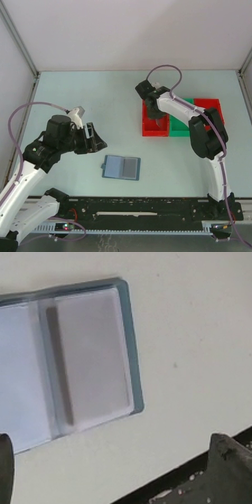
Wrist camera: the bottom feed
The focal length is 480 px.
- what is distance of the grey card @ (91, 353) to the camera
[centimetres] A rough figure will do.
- 35 cm
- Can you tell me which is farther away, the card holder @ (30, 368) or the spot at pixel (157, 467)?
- the spot at pixel (157, 467)
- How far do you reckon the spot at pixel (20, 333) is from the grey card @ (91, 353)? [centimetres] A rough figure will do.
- 6 cm
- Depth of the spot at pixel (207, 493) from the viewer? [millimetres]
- 445 mm
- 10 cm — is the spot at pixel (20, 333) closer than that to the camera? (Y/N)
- N
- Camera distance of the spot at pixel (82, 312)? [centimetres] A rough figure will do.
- 34 cm
